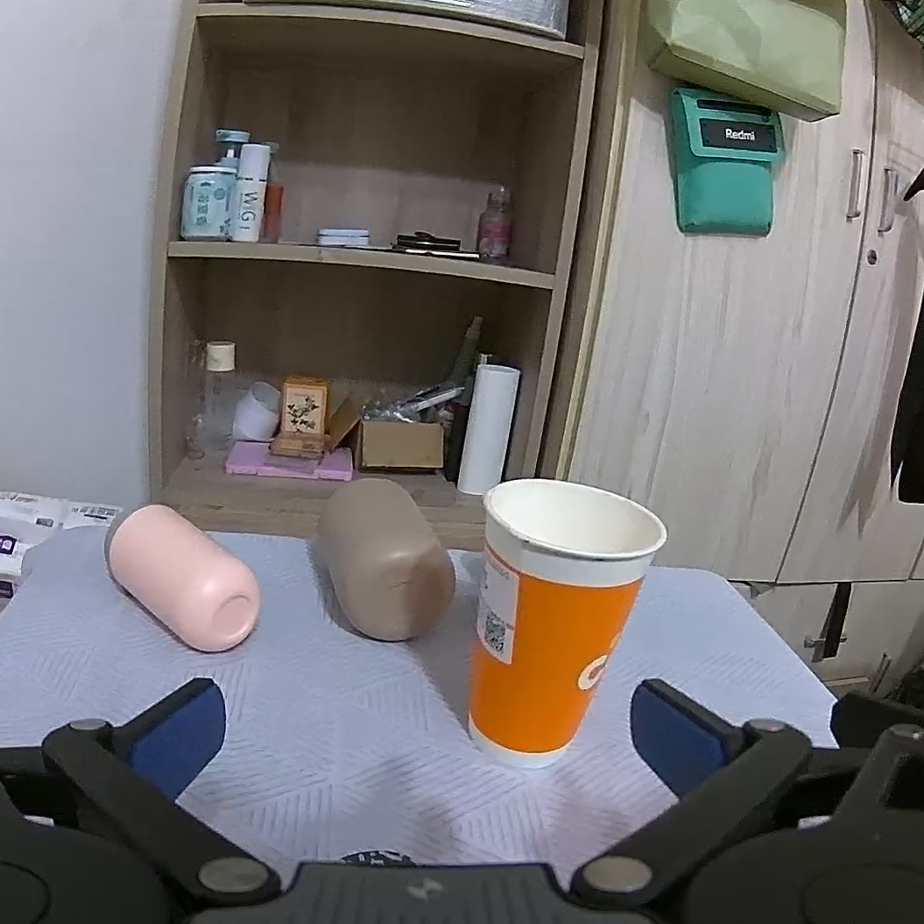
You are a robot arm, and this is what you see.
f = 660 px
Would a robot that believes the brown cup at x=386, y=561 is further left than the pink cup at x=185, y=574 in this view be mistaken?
Yes
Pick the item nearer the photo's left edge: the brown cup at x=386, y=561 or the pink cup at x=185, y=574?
The pink cup
